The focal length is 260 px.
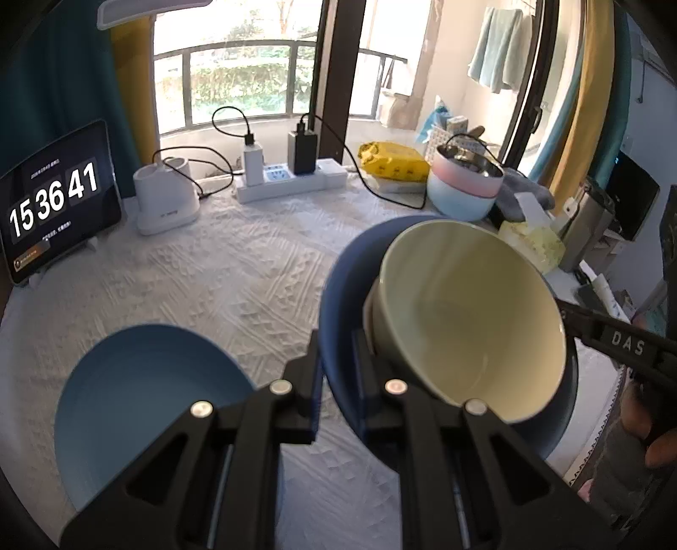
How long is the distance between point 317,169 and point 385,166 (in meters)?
0.11

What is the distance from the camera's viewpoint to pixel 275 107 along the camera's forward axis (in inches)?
63.68

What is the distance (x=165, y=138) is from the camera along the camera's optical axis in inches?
51.34

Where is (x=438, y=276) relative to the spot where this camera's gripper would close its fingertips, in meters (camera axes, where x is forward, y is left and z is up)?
(0.028, -0.066, 0.032)

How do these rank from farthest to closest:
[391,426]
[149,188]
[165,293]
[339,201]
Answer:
[339,201] > [149,188] > [165,293] > [391,426]

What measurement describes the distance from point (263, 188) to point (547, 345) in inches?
15.20

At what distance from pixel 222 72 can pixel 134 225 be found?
166.7 cm

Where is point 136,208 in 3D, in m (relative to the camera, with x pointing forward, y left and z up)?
(0.323, 0.328, 0.106)

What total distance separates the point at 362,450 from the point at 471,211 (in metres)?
0.35

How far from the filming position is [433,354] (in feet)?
0.48

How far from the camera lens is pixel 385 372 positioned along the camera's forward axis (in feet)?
0.29

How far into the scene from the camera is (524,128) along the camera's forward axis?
710mm

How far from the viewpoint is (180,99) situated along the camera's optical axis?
122.1 centimetres

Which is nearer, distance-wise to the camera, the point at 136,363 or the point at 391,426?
the point at 391,426

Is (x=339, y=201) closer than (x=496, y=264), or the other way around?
(x=496, y=264)

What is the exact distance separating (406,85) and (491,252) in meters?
2.30

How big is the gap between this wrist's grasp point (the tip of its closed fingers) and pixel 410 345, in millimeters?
49

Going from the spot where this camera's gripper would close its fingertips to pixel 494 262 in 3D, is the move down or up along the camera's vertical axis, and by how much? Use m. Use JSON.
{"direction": "up", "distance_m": 0.041}

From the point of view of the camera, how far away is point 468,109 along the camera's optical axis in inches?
75.54

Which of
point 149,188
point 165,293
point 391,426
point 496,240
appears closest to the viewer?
point 391,426

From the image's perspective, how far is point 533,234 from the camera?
29.3 centimetres

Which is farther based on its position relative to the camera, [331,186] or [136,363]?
[331,186]

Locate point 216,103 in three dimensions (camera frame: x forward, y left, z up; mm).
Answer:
(1390, 847, 1192)

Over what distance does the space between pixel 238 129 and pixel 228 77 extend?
1.366ft

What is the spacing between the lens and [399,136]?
201.9 centimetres

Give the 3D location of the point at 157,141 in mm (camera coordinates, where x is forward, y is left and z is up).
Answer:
(312, 295, 216)

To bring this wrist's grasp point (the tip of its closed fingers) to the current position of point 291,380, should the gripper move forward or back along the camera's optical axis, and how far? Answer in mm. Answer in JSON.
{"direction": "back", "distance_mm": 47}
